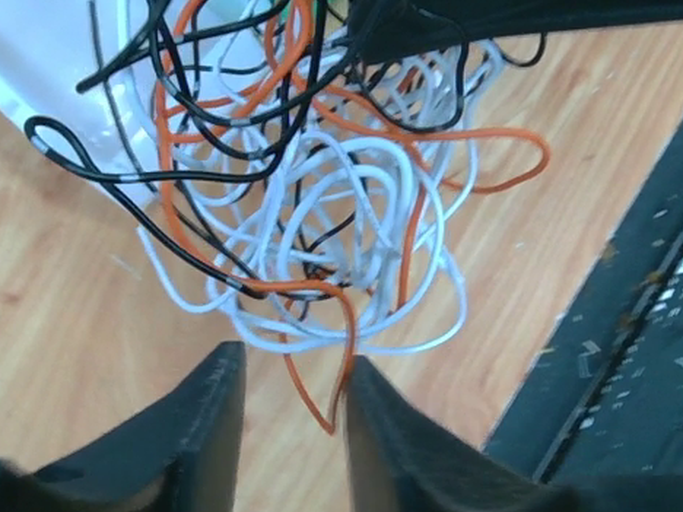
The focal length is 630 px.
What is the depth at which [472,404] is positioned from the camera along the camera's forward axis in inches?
13.09

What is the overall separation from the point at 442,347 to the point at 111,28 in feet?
0.823

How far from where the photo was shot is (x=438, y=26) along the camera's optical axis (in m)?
0.133

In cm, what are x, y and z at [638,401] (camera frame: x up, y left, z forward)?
(-7.6, -15.3, 33.4)

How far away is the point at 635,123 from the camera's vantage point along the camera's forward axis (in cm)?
34.6

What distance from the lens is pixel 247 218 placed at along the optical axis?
0.330m

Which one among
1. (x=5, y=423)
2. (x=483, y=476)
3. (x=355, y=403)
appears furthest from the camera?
(x=5, y=423)

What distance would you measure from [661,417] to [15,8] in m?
0.413

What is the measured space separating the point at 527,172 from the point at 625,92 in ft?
0.222

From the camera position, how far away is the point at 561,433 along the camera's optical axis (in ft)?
1.113

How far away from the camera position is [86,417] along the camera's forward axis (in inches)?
12.88

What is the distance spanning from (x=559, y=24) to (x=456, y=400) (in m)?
0.239

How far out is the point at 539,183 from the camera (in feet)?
1.124

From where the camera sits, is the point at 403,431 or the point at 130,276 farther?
the point at 130,276

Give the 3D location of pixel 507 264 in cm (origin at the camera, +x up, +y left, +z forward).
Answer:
(-0.5, -8.6, 33.9)

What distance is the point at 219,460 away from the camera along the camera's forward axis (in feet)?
0.350

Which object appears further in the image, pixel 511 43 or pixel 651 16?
pixel 511 43
